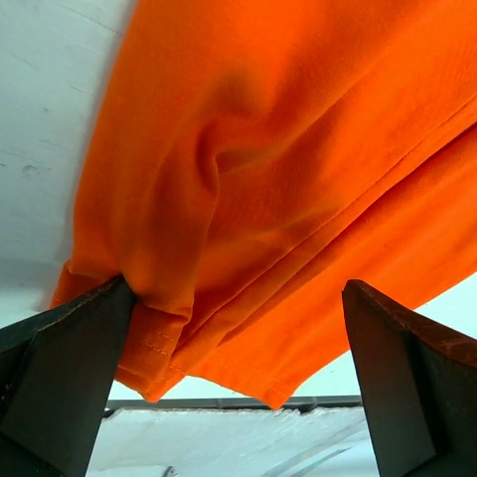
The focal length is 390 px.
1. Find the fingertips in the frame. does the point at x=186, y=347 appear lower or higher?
In the frame, the point at x=186, y=347 appears lower than the fingertips.
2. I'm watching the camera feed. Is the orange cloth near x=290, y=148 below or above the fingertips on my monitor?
In the photo, the orange cloth near x=290, y=148 is above the fingertips.
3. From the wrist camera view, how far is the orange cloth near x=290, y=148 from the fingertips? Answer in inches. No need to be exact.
2 inches, roughly.
